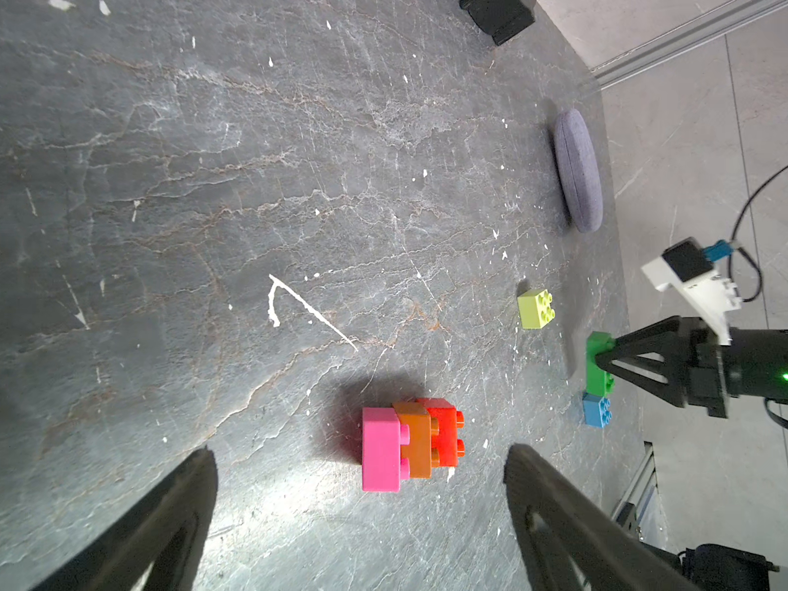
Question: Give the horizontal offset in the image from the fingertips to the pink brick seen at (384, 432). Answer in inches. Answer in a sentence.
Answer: The left/right gap between the gripper fingers and the pink brick seen at (384, 432) measures 0.5 in to the right.

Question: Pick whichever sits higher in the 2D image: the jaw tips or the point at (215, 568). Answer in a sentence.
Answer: The jaw tips are higher in the 2D image.

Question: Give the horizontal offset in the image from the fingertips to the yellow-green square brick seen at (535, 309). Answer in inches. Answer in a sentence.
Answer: The left/right gap between the gripper fingers and the yellow-green square brick seen at (535, 309) measures 6.9 in to the right.

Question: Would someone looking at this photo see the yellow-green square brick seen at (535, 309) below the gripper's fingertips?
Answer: No.

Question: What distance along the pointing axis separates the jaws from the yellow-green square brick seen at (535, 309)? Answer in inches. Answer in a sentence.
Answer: The axial distance from the jaws to the yellow-green square brick seen at (535, 309) is 8.9 in.

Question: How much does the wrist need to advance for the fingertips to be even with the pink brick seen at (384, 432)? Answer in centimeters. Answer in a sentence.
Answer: Ignoring sideways offset, the pink brick seen at (384, 432) is ahead of the fingertips along the approach axis by 5.7 cm.

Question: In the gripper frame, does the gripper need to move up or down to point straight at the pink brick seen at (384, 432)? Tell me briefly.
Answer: Move the gripper down.

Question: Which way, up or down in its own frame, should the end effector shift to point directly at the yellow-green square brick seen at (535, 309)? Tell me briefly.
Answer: It's down in the gripper's frame.

